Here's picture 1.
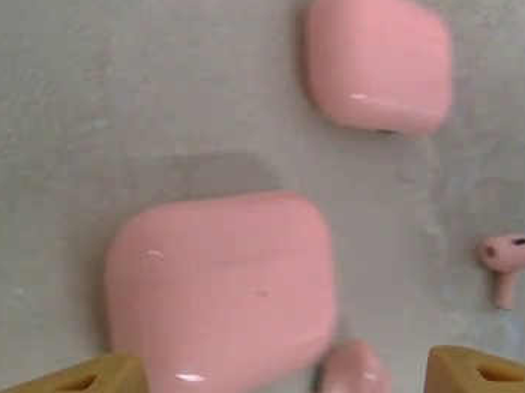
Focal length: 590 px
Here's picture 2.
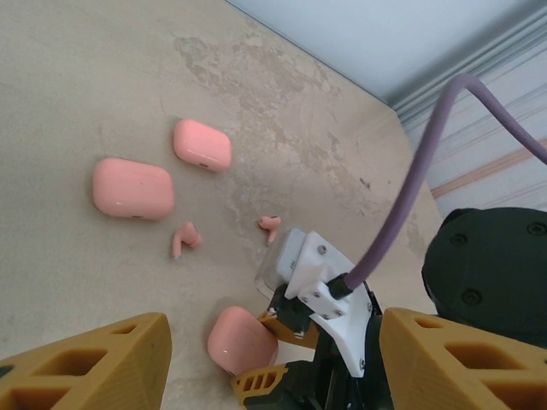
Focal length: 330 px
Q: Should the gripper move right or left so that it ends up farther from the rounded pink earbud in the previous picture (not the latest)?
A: left
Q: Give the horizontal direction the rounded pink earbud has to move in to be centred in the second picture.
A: right
